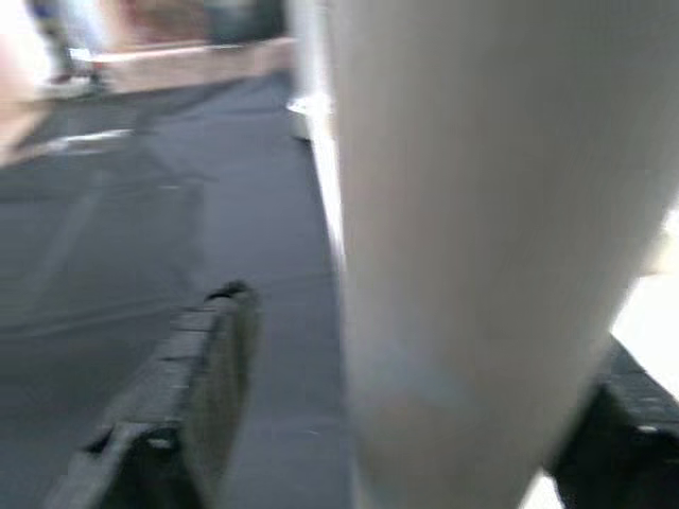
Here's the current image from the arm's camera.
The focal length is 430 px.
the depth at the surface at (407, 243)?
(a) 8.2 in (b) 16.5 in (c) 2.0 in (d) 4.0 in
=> c
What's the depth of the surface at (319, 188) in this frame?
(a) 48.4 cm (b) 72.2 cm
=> a
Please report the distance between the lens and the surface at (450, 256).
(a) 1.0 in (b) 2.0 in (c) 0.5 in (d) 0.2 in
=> b
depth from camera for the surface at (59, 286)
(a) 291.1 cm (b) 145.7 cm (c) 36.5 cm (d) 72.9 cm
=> c
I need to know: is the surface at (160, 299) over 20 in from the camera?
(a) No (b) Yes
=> a
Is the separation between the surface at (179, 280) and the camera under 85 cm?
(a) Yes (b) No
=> a
